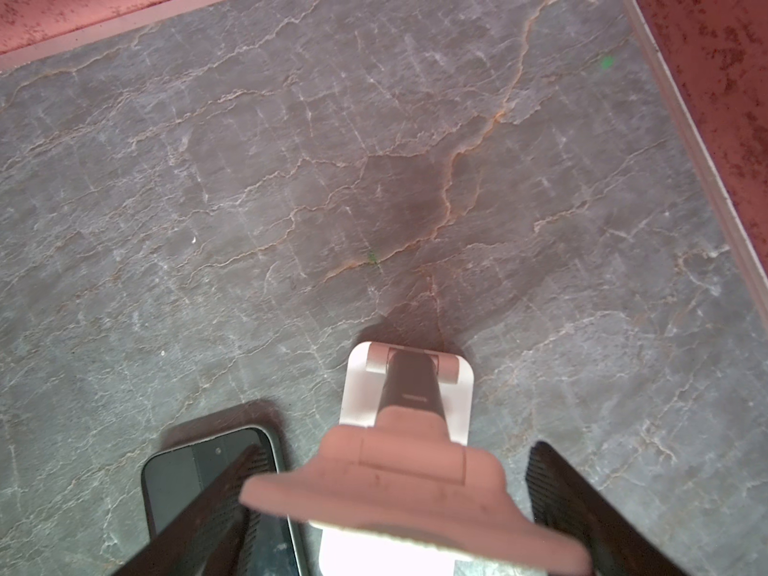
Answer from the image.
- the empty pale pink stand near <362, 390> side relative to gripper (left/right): Left.
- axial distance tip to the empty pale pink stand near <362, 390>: 3 inches.
